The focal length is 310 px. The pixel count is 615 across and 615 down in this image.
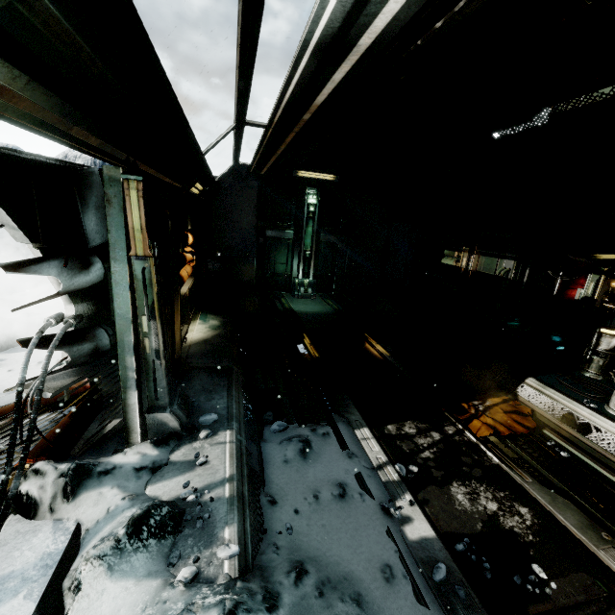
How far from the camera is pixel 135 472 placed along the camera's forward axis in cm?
284

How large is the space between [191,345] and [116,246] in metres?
3.37

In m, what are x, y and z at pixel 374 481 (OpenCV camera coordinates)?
(0.78, 2.04, 3.61)

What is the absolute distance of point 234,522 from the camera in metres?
2.53

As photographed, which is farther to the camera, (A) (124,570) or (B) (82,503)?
(B) (82,503)

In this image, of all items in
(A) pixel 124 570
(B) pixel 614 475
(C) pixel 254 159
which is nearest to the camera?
(A) pixel 124 570

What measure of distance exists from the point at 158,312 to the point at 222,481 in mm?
1691

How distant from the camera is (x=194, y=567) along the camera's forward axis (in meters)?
2.15

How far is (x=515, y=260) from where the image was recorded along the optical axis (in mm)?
8109

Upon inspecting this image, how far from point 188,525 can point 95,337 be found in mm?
1876

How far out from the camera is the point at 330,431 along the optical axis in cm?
435

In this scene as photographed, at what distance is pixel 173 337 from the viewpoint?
4379mm

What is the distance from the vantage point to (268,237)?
11.6 metres

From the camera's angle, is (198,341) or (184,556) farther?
(198,341)

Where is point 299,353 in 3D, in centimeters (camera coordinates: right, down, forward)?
(-18, 101, 683)

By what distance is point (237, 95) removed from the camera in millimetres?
3072

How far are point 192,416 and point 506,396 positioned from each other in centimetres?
554

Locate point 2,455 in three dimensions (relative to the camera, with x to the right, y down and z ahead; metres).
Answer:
(-3.17, 1.54, 3.19)

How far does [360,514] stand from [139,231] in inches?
134

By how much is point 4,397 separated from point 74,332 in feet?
7.93

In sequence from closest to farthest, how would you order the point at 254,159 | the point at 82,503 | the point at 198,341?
the point at 82,503
the point at 198,341
the point at 254,159

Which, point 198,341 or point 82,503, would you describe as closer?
point 82,503

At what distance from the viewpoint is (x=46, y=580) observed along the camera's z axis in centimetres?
202
